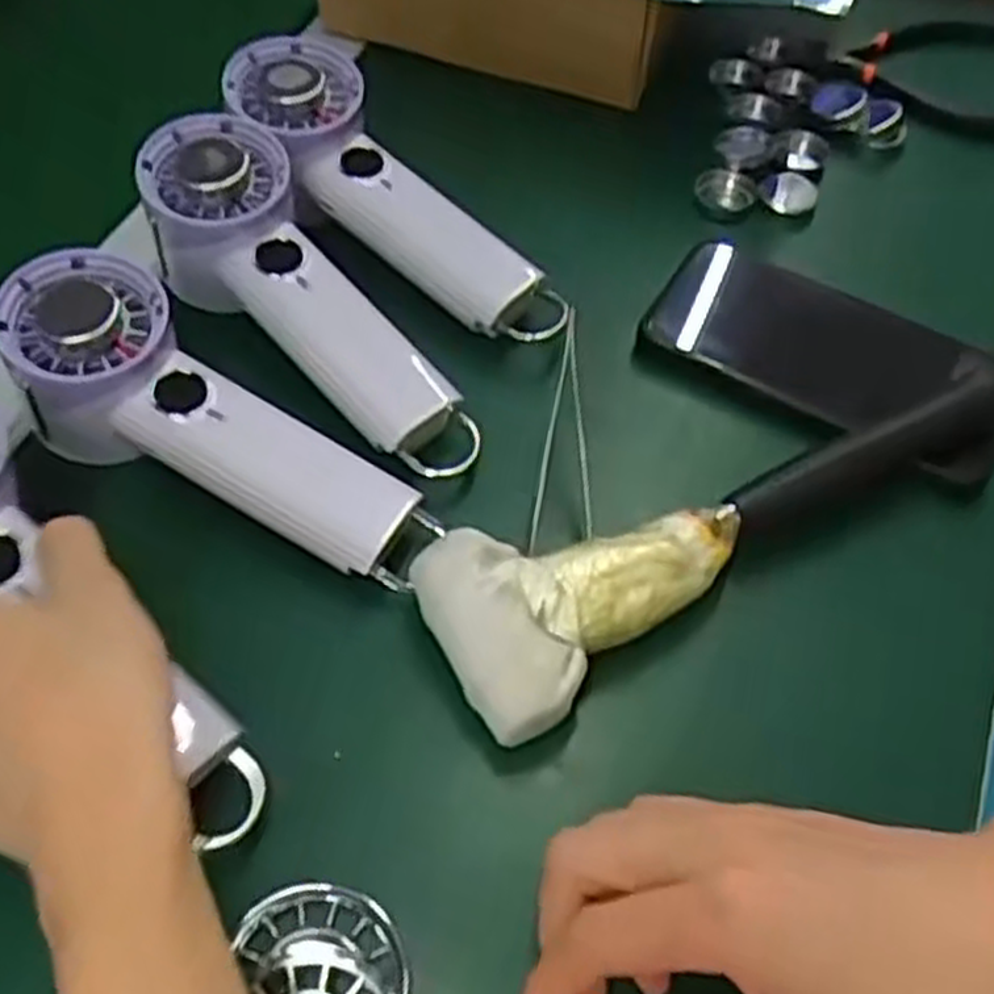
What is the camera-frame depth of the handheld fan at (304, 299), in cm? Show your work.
Edge pixels: (176, 119), (435, 480)
Real size parallel to the image plane ≈ 19.0 cm
Apparent size = √((435 - 176)² + (480 - 119)²) = 444 px
Focal length ≈ 1030 px
Depth = focal length · real size / apparent size = 1030 · 19.0 / 444 = 44.1 cm
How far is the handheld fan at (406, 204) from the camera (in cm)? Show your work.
Edge pixels: (256, 39), (526, 342)
Real size parallel to the image plane ≈ 18.5 cm
Apparent size = √((526 - 256)² + (342 - 39)²) = 406 px
Depth = focal length · real size / apparent size = 1030 · 18.5 / 406 = 46.9 cm
